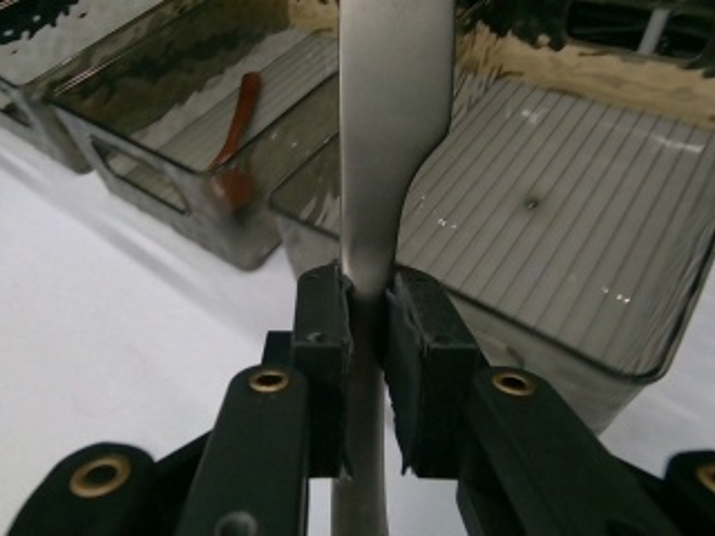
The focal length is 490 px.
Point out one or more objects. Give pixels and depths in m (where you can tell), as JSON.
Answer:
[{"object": "brown spoon", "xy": [235, 144]}, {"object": "silver table knife", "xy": [389, 135], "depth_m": 0.081}]

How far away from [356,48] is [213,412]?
0.640 feet

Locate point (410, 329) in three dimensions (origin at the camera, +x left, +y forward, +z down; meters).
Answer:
(-0.008, 0.077, 0.010)

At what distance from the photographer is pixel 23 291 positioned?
28.6cm

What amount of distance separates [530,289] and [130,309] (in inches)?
8.64

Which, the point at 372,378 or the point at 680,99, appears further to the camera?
the point at 680,99

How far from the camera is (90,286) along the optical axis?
0.28m

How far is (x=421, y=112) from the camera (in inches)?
3.18

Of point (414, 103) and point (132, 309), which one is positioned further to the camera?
point (132, 309)

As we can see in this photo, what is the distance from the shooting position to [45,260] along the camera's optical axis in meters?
0.30

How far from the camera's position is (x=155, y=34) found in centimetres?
33.9

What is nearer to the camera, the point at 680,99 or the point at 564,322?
the point at 564,322

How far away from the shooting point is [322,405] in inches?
2.87

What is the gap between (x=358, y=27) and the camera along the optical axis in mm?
78

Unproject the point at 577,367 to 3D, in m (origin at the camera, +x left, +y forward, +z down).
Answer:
(-0.067, 0.154, 0.030)

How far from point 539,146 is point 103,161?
0.918ft

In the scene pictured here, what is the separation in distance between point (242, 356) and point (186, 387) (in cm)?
3.1

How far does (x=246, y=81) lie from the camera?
0.39m
